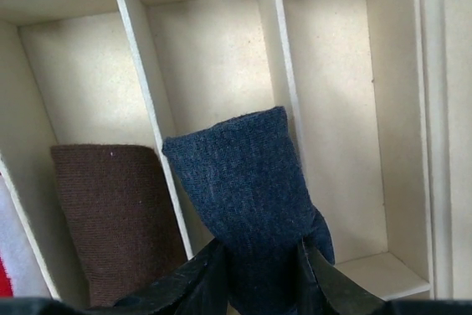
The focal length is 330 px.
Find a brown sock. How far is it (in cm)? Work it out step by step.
Location: (114, 195)
Endpoints: (69, 229), (170, 201)
Apparent size = √((170 − 69)² + (229 − 201)²) = 105 px
Actual size ≈ 4.0 cm
Distance = focal length × actual size / apparent size = 330 × 4.0 / 105 = 12.6 cm
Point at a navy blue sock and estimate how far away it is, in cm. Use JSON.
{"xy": [237, 167], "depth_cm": 10.9}
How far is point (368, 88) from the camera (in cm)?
18.3
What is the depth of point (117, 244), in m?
0.130
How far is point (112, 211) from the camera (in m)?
0.128
